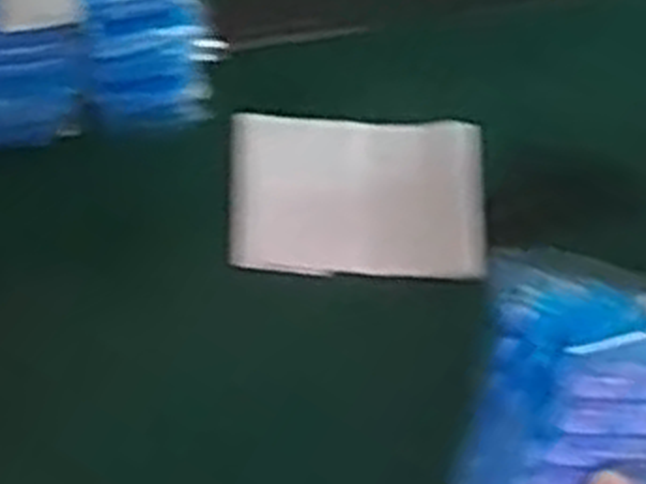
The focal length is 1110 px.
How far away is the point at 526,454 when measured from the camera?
0.347m

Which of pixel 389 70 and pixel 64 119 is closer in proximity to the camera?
pixel 64 119

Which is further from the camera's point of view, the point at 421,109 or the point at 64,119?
the point at 421,109

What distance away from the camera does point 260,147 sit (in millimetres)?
709

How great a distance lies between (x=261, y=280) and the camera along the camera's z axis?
698 millimetres

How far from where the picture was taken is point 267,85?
2.436 ft

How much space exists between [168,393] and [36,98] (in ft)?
0.650

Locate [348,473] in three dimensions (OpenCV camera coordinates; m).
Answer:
(0.015, 0.139, 0.666)

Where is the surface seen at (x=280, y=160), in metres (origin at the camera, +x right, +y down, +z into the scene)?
(-0.028, -0.051, 0.707)

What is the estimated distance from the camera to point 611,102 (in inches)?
33.26

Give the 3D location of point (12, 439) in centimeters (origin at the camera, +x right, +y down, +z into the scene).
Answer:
(-18.8, 12.0, 64.7)

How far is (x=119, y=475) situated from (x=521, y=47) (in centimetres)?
42.2

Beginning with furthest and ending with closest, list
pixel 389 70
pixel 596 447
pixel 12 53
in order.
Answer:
1. pixel 389 70
2. pixel 12 53
3. pixel 596 447

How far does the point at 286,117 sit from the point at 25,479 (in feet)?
0.937

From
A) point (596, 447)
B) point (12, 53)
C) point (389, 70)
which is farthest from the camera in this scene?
point (389, 70)

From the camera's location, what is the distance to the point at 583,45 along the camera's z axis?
854mm

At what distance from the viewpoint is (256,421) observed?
26.61 inches

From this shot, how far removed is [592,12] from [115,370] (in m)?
0.442

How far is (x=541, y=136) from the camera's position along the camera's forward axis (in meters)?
0.824

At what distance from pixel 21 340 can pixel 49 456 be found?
0.075 m

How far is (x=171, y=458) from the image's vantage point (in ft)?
2.183

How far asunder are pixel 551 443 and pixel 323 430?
1.110ft

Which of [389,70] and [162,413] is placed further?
[389,70]
